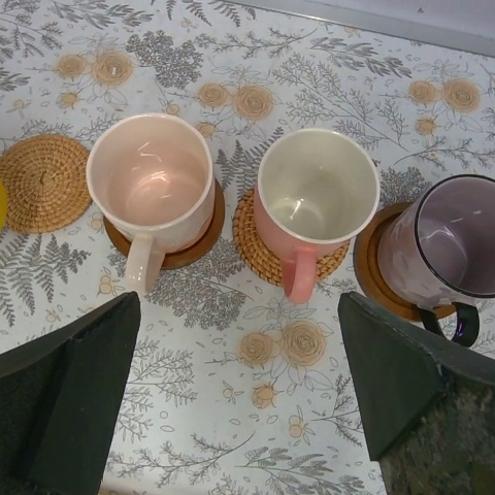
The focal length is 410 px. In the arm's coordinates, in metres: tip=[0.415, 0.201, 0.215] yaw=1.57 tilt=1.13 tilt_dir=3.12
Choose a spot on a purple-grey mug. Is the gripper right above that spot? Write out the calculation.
Purple-grey mug: at (462, 246)
Where the gripper would land: (234, 335)
Error right in the image ≈ 0.198 m
Error up in the image ≈ 0.073 m
Image right, in the arm's axes = (cos(yaw), sin(yaw)) = (cos(1.57), sin(1.57)) = (0.001, 1.000)
Image up, in the arm's axes = (-sin(yaw), cos(yaw)) = (-1.000, 0.001)
Move = error right × image right + error up × image up = 0.198 × (0.001, 1.000) + 0.073 × (-1.000, 0.001) = (-0.073, 0.198) m
Goal = tip + move = (0.415, 0.201) + (-0.073, 0.198) = (0.342, 0.399) m
Length of the move = √((-0.073)² + 0.198²) = 0.211 m
Lined up (within 0.02 m)? 0.211 ≥ 0.02, so no
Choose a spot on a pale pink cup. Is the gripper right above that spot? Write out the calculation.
Pale pink cup: at (318, 179)
Where the gripper would land: (234, 335)
Error right in the image ≈ 0.068 m
Error up in the image ≈ 0.121 m
Image right, in the arm's axes = (cos(yaw), sin(yaw)) = (cos(1.57), sin(1.57)) = (0.001, 1.000)
Image up, in the arm's axes = (-sin(yaw), cos(yaw)) = (-1.000, 0.001)
Move = error right × image right + error up × image up = 0.068 × (0.001, 1.000) + 0.121 × (-1.000, 0.001) = (-0.121, 0.068) m
Goal = tip + move = (0.415, 0.201) + (-0.121, 0.068) = (0.294, 0.269) m
Length of the move = √((-0.121)² + 0.068²) = 0.139 m
Lined up (within 0.02 m)? 0.139 ≥ 0.02, so no
